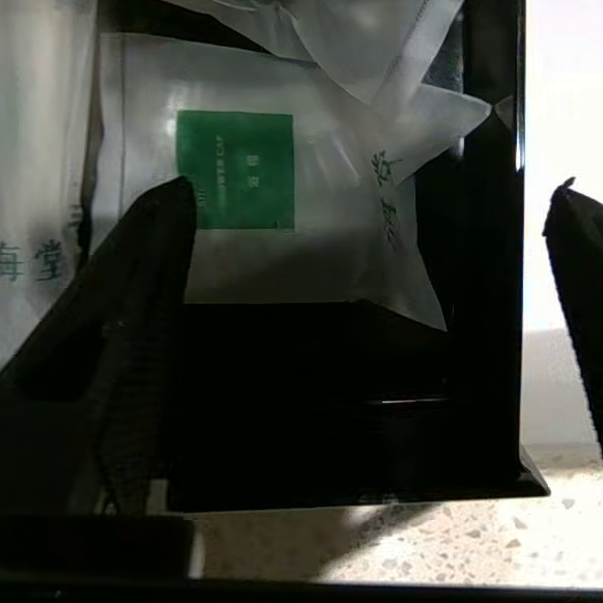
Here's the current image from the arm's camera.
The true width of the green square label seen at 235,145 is 29 millimetres.
